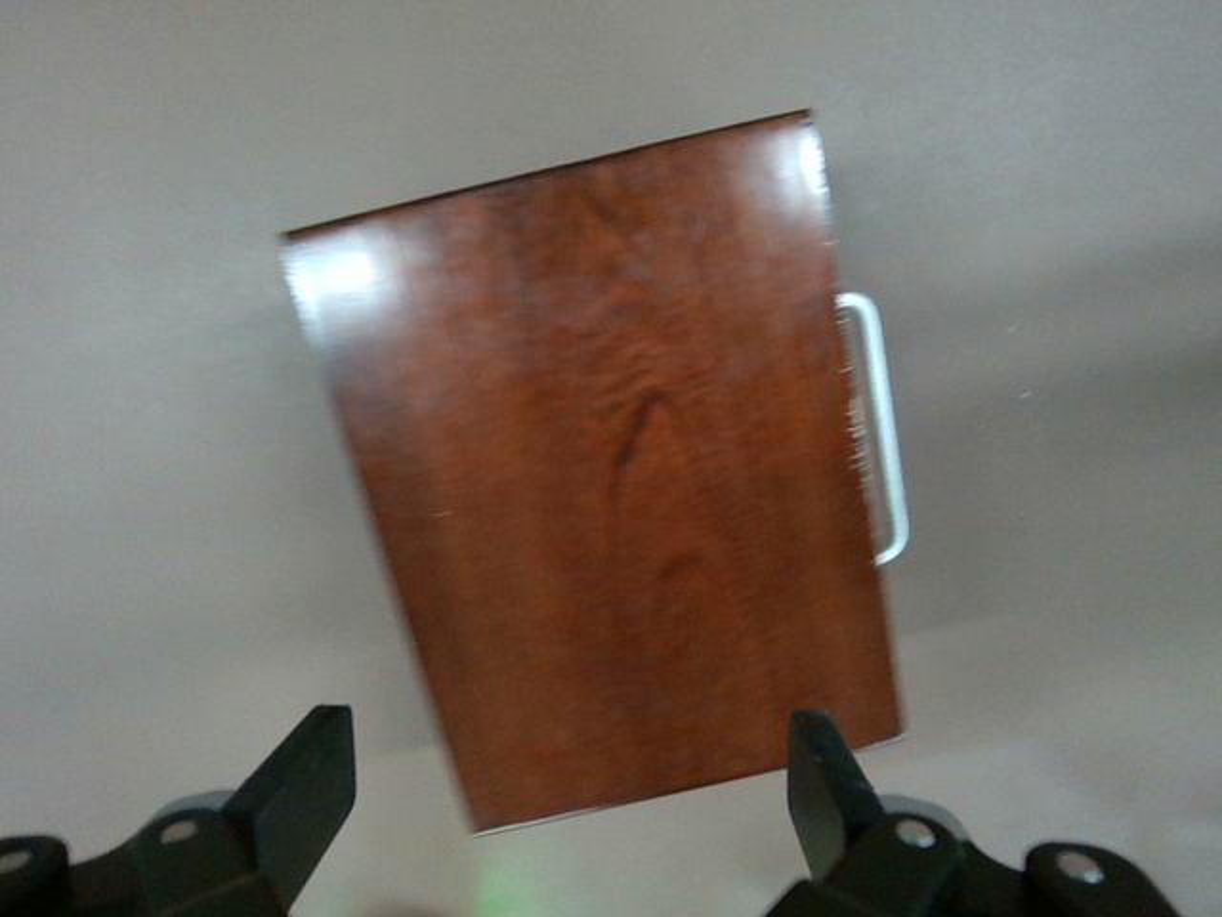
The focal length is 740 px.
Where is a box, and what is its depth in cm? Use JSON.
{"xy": [611, 459], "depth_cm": 37.9}
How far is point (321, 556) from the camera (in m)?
0.609
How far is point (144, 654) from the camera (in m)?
0.623
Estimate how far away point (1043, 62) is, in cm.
53.9
